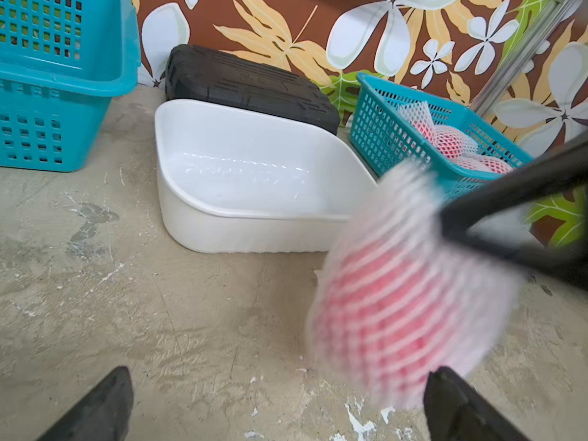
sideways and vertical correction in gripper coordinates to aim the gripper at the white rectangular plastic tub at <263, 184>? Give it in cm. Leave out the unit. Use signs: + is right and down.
(-2.4, +8.1)
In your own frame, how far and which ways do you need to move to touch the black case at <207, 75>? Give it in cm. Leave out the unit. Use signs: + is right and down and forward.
(-9.2, -3.1, +37.0)
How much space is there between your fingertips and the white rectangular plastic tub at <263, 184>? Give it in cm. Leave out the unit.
32.3
